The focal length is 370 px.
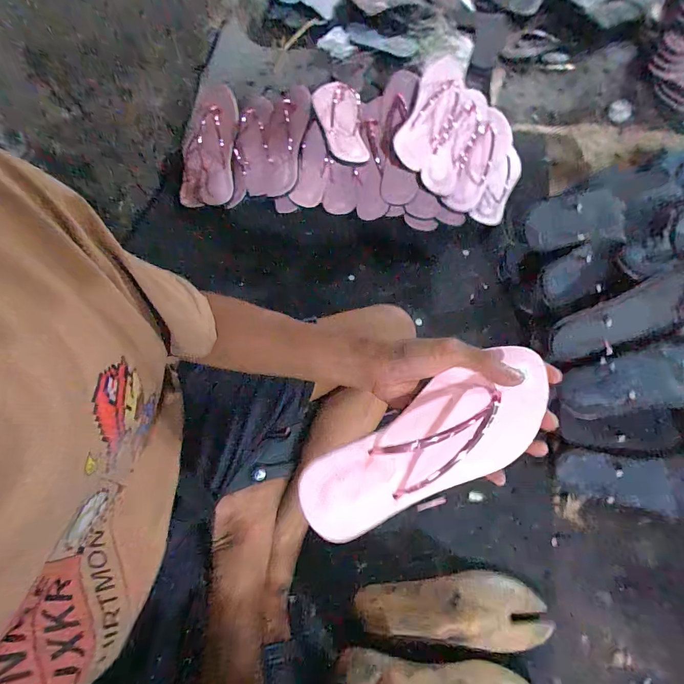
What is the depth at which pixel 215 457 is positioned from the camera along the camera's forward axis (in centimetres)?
47.5

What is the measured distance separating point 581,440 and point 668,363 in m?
0.16

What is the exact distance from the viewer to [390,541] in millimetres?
513

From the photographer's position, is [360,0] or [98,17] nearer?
[98,17]

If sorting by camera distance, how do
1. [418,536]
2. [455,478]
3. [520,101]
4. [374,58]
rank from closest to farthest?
[455,478] < [418,536] < [520,101] < [374,58]

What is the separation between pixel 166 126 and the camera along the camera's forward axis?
802 millimetres

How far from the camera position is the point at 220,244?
825 millimetres

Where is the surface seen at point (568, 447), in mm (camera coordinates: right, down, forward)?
(326, 152, 533)

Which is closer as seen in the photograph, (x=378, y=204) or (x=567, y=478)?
(x=567, y=478)

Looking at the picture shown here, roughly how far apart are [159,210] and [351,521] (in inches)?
30.00

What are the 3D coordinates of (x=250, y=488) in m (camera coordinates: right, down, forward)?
(-0.119, 0.190, 0.478)

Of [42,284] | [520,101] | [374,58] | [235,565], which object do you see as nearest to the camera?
[42,284]

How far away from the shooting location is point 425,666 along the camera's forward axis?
15.82 inches

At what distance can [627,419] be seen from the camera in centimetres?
50.0

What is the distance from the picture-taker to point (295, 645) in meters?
0.42

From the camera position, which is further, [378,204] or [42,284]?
[378,204]

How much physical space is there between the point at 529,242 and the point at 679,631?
0.56 m

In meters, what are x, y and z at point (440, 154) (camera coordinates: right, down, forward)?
(0.183, -0.351, 0.691)

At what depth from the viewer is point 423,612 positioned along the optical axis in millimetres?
431

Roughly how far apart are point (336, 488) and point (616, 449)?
1.400ft

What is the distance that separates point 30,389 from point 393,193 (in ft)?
2.18

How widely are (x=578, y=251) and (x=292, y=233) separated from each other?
532 mm

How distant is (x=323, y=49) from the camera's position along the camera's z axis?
41.70 inches
